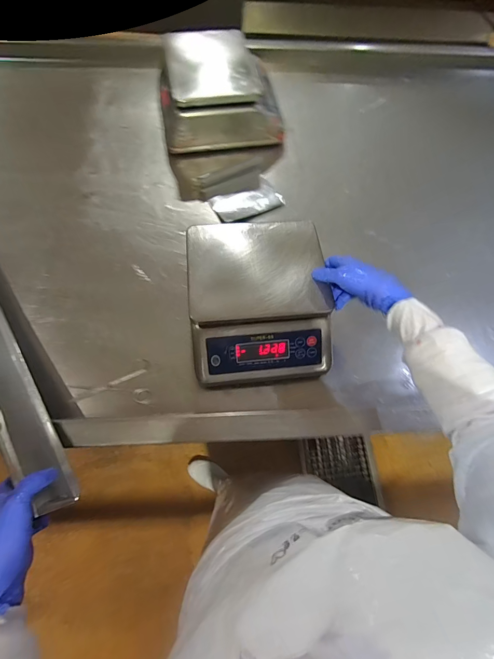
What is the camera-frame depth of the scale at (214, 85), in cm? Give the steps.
Edges: (160, 100), (276, 100)
Real span parallel to the image plane ≈ 28.5 cm
Apparent span = 276 − 160 = 116 px
Focal length ≈ 320 px
Distance from the camera = focal length × real span / apparent span = 320 × 28.5 / 116 = 78.6 cm
